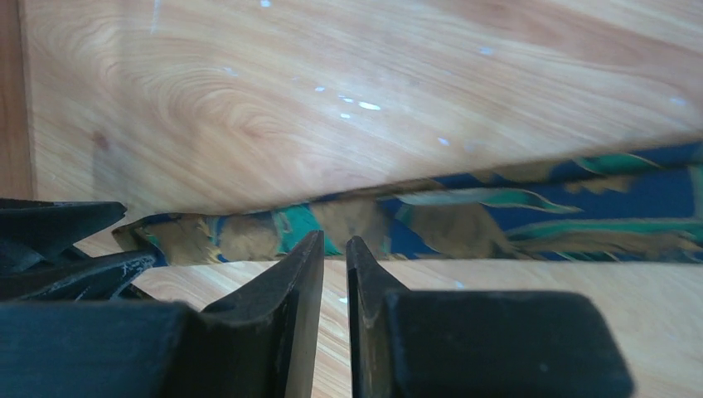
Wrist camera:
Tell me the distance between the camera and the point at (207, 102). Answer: 7.9 inches.
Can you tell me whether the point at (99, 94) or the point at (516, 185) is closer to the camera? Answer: The point at (516, 185).
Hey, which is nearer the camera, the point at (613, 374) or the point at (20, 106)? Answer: The point at (613, 374).
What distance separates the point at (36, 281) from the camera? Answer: 7.1 inches.
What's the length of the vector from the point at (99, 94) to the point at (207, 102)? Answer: 3.5 inches.
